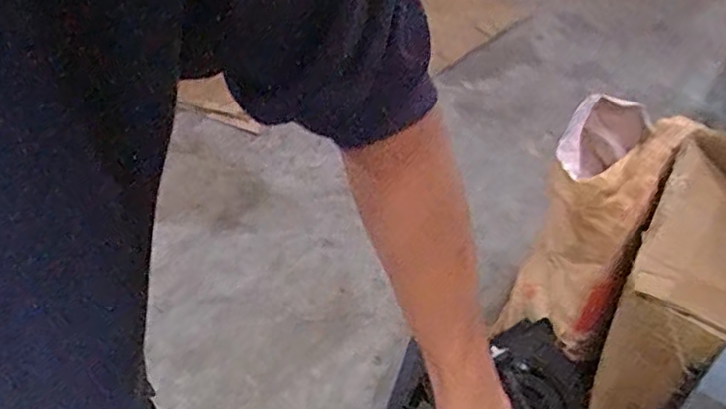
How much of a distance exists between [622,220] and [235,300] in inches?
36.63

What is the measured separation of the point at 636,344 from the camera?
944 mm

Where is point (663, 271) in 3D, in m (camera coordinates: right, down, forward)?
(0.433, 0.096, 0.901)

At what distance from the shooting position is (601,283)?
3.562 feet

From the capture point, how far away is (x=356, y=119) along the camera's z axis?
36.7cm

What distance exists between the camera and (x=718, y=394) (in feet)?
2.777

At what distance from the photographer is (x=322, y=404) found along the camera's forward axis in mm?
1325

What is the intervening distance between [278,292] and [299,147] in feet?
1.396

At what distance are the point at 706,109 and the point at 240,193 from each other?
5.621 ft

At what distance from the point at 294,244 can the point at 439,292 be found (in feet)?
4.216

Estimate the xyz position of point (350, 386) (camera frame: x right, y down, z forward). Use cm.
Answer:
(-2.6, 38.2, 133.0)

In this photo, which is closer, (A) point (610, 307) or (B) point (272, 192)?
(A) point (610, 307)

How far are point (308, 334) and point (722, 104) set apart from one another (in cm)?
165.0

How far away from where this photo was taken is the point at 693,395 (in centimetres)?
88.5

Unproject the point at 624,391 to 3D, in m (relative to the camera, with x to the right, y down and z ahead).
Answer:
(0.425, 0.305, 1.019)

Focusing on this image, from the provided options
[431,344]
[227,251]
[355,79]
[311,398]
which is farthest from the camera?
[227,251]

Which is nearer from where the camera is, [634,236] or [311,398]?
[634,236]

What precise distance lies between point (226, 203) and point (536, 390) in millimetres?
975

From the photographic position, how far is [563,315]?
1.214 m

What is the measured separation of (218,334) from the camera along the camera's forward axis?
1476 mm

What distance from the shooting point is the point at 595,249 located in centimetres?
106.2

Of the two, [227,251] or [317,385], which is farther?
[227,251]

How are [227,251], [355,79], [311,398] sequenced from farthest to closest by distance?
[227,251]
[311,398]
[355,79]
